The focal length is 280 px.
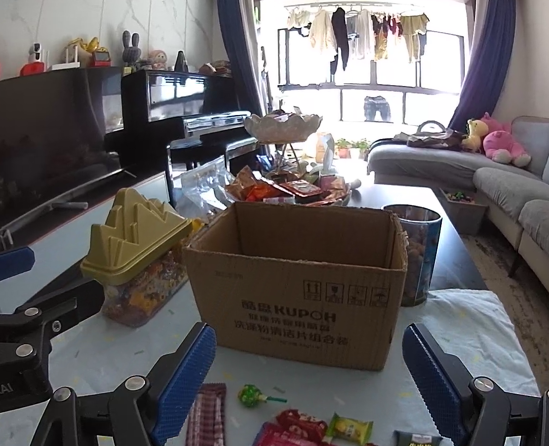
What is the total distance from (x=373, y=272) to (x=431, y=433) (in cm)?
18.5

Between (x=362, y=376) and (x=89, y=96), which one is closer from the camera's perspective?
(x=362, y=376)

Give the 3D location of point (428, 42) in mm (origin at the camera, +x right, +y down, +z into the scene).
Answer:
(1866, -2401, 2712)

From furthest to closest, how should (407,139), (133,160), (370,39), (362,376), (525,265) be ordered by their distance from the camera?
(370,39), (407,139), (133,160), (525,265), (362,376)

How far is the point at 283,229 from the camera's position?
407 mm

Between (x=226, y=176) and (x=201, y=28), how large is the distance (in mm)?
2661

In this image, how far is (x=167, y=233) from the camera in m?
0.46

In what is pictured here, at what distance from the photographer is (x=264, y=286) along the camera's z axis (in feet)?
0.91

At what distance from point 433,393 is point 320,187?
599 millimetres

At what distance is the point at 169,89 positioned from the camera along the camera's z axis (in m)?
1.81

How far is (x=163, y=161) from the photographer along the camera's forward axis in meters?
1.73

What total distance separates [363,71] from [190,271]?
4189mm

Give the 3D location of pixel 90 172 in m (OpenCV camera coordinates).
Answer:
(-1.214, -0.351, 1.561)

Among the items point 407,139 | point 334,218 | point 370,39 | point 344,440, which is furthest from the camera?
point 370,39

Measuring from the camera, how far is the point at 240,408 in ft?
0.85

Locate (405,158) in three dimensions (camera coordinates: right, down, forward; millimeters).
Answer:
(854, -444, 1714)

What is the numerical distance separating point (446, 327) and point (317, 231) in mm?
237

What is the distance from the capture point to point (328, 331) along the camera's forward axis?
0.28 metres

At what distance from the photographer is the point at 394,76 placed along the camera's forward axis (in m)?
3.39

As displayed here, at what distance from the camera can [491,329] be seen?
0.30 meters

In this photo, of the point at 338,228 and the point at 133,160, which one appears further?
the point at 133,160

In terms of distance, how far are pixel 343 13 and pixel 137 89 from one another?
8.042 feet

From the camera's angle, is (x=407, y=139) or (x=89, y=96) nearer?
(x=89, y=96)
